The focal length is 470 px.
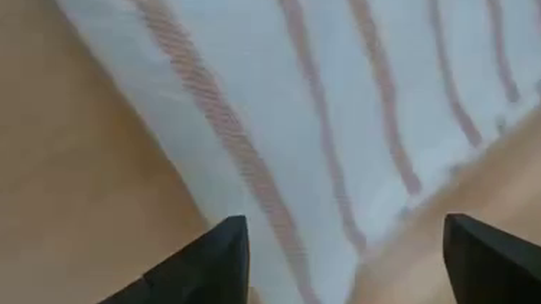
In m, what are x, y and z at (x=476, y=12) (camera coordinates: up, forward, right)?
(0.055, 0.178, 0.081)

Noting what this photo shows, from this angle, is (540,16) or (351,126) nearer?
(351,126)

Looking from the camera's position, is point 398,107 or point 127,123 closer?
point 127,123

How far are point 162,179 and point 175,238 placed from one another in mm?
18

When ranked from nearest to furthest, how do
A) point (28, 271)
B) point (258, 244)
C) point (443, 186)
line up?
point (28, 271) < point (258, 244) < point (443, 186)

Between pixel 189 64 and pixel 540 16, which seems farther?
pixel 540 16

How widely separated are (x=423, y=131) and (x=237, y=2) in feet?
0.301

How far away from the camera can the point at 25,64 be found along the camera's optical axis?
10.4 centimetres

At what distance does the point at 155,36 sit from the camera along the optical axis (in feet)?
0.383

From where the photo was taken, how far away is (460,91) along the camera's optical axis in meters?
0.184

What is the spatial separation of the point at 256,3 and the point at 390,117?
67mm

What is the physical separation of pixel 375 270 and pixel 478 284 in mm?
101

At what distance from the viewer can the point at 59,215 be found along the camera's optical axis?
0.116 m

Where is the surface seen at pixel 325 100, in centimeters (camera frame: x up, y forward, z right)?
(1.7, 14.9, 1.8)

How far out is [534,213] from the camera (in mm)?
244

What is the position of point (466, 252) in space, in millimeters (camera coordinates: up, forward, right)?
(-20, 90, 39)

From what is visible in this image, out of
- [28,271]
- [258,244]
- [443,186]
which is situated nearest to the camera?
[28,271]

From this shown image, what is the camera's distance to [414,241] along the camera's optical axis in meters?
0.193

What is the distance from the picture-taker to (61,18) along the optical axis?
0.348 ft

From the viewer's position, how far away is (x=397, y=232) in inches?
7.30

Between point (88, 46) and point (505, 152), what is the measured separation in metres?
0.186

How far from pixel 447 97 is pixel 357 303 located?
0.294 feet

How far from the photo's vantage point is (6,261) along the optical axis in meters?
0.112
